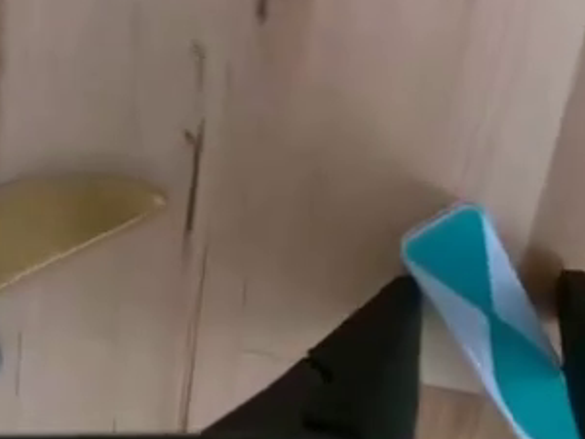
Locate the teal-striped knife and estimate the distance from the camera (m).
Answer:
(498, 336), 0.094 m

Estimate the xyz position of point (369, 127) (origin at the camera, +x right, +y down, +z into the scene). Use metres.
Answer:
(0.013, -0.015, 0.103)

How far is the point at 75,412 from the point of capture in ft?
0.40

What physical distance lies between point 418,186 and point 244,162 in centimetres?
2.9

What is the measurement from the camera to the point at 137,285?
0.377 feet

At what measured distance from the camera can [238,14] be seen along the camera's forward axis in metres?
0.10

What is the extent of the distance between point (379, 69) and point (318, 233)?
2.9 centimetres

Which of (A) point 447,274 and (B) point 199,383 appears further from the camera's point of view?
(B) point 199,383

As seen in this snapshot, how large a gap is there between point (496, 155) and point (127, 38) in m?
0.06

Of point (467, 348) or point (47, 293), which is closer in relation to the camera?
point (467, 348)

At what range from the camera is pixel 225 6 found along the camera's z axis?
10.2cm

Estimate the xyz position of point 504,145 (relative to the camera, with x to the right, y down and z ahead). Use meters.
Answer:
(0.035, -0.012, 0.100)

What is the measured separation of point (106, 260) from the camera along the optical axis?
4.52 inches

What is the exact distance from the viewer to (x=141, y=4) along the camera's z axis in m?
0.10

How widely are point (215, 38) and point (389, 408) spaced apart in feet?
0.21

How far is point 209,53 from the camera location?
0.341ft

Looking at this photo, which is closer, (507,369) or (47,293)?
(507,369)

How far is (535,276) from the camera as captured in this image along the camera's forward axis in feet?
0.34
